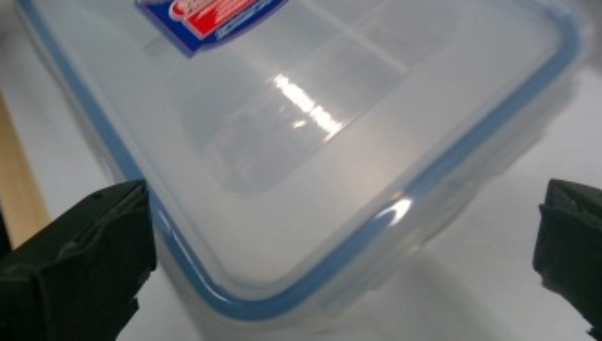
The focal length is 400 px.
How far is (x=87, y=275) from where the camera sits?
61 millimetres

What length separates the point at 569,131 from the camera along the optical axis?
0.523 ft

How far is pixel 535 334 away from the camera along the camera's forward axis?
0.429ft

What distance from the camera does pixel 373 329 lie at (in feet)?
0.470

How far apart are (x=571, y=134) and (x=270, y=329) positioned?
14.1 cm

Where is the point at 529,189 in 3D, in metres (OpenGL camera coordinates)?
(0.089, -0.007, -0.152)

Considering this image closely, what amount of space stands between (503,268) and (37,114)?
0.253 m

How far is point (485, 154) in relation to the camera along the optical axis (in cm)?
15.6

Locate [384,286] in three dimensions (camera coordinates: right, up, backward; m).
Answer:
(0.031, -0.044, -0.149)

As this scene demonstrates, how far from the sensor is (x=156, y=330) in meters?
0.161

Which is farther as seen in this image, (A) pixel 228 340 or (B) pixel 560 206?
(A) pixel 228 340

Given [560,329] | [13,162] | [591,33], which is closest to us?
[560,329]

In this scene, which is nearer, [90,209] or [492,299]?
[90,209]

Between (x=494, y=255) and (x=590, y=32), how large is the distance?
0.115 m

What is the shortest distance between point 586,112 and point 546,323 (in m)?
0.089

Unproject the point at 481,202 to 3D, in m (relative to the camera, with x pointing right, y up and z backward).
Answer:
(0.071, -0.013, -0.154)

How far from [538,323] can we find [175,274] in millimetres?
136

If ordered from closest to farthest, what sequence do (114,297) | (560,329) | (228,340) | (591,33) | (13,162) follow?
(114,297) → (560,329) → (228,340) → (591,33) → (13,162)

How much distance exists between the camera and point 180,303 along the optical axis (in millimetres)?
164

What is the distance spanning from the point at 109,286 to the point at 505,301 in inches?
5.04

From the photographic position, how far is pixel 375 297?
148 mm

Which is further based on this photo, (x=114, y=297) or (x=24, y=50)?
(x=24, y=50)

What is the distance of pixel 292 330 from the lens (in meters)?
0.149
